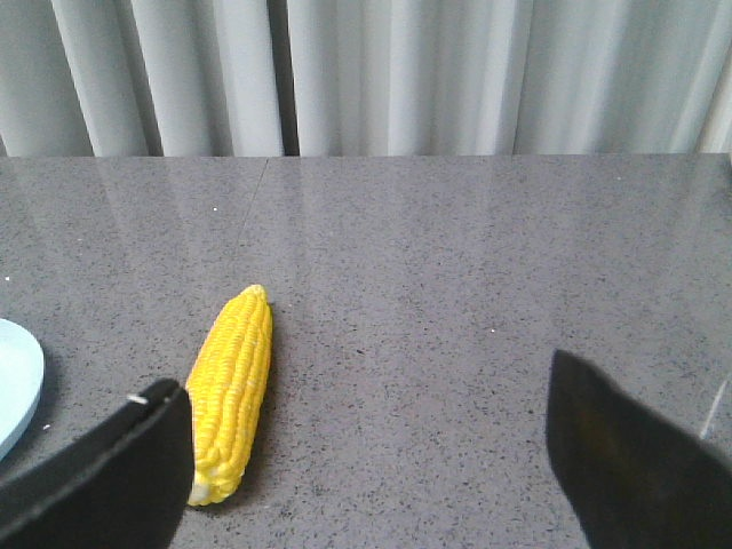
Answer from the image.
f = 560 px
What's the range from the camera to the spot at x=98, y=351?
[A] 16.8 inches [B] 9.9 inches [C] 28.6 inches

A

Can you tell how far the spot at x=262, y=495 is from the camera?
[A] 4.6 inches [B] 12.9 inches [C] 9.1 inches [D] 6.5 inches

B

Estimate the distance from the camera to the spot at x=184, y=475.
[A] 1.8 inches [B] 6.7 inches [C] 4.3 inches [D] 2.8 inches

C

